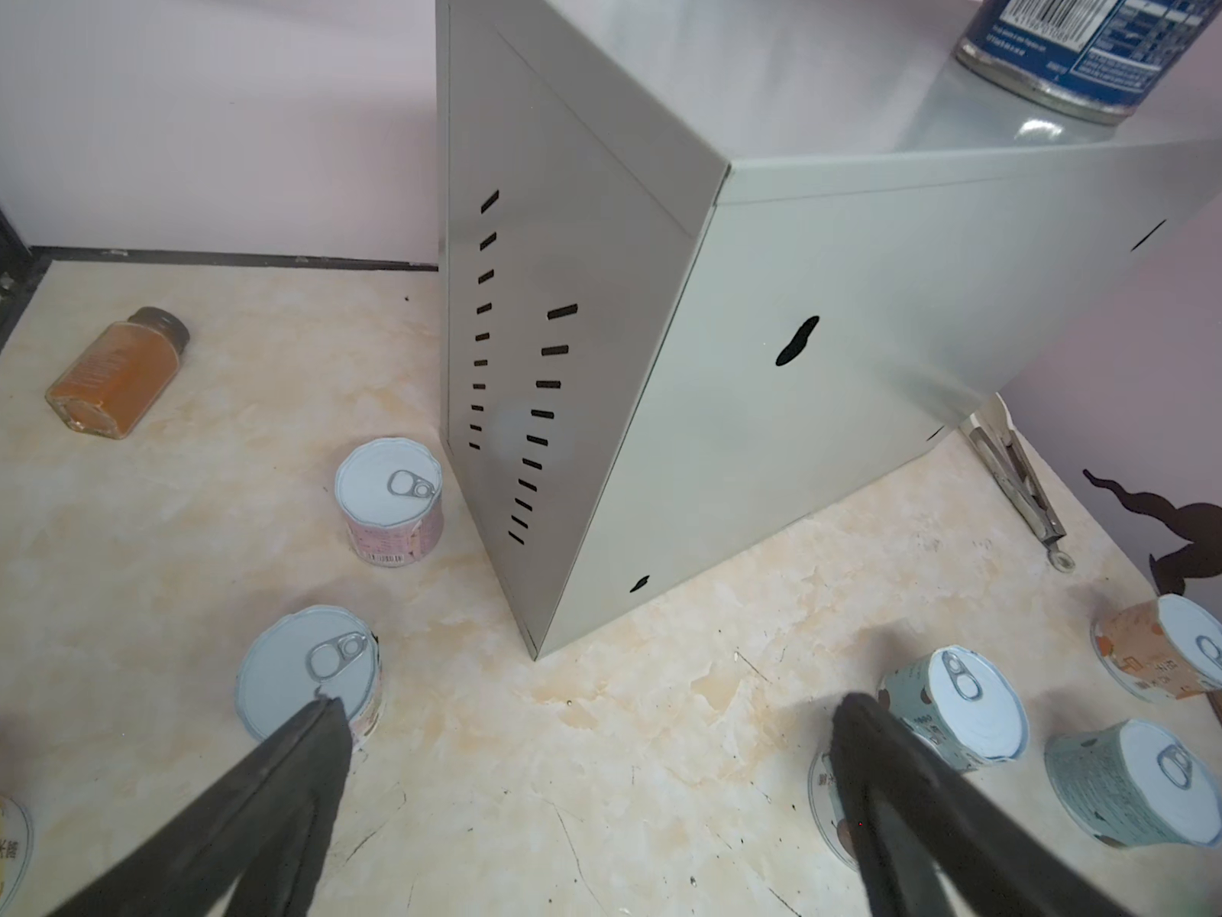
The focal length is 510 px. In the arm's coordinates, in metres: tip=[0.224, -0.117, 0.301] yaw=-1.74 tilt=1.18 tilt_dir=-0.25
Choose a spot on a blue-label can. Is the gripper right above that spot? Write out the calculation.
Blue-label can: at (1083, 55)
Where the gripper would land: (492, 854)
Gap right in the picture ~ 0.207 m
Gap up in the picture ~ 0.235 m
Picture right, in the arm's axes = (cos(yaw), sin(yaw)) = (cos(-1.74), sin(-1.74)) = (-0.168, -0.986)
Picture up, in the arm's axes = (-sin(yaw), cos(yaw)) = (0.986, -0.168)
Move = gap right * picture right + gap up * picture up = 0.207 * (-0.168, -0.986) + 0.235 * (0.986, -0.168) = (0.197, -0.244) m
Target = tip + move = (0.224, -0.117) + (0.197, -0.244) = (0.421, -0.361) m
Distance to move = sqrt(0.197**2 + (-0.244)**2) = 0.314 m
Lined up (within 0.02 m)? 0.314 >= 0.02, so no
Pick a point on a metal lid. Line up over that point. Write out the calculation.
Metal lid: at (314, 654)
Where the gripper would land: (492, 854)
Gap right in the picture ~ -0.117 m
Gap up in the picture ~ 0.084 m
Picture right, in the arm's axes = (cos(yaw), sin(yaw)) = (cos(-1.74), sin(-1.74)) = (-0.168, -0.986)
Picture up, in the arm's axes = (-sin(yaw), cos(yaw)) = (0.986, -0.168)
Move = gap right * picture right + gap up * picture up = -0.117 * (-0.168, -0.986) + 0.084 * (0.986, -0.168) = (0.102, 0.101) m
Target = tip + move = (0.224, -0.117) + (0.102, 0.101) = (0.326, -0.016) m
Distance to move = sqrt(0.102**2 + 0.101**2) = 0.144 m
Lined up before the move (within 0.02 m)? 0.144 >= 0.02, so no
